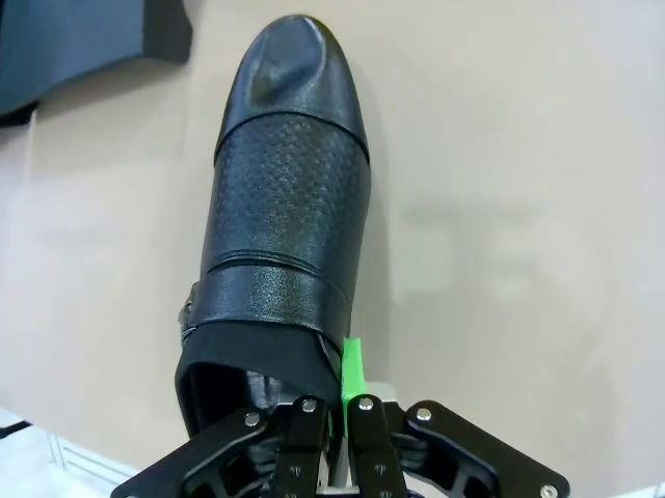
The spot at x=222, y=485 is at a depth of 3.4 inches.
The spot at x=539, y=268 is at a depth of 8.7 inches.
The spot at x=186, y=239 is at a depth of 10.5 inches.
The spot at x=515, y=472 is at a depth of 2.9 inches.
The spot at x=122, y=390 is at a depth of 11.3 inches.
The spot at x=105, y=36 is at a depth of 8.2 inches.
